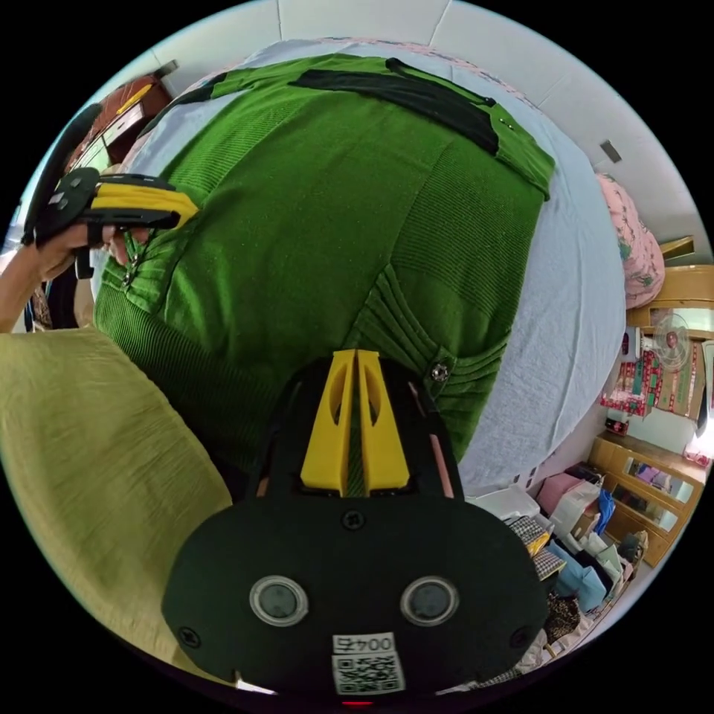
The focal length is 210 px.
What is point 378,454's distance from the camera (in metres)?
0.066

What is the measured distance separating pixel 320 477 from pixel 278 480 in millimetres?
14

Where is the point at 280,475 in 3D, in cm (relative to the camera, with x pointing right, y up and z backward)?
(-2.5, -3.8, -6.0)

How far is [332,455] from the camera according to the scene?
0.217ft

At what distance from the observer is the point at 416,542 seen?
0.039 metres

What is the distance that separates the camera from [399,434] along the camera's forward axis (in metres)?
0.073

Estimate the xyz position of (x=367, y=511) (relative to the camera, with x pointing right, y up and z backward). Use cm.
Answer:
(0.3, -4.0, -4.6)

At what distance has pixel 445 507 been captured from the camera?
0.149 ft

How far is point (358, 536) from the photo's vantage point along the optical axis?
0.134 feet

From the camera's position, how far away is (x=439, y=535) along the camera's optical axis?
0.040 metres

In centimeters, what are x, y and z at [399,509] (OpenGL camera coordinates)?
(1.1, -4.0, -4.6)

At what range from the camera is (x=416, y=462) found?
0.209 ft

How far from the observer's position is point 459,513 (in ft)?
0.143
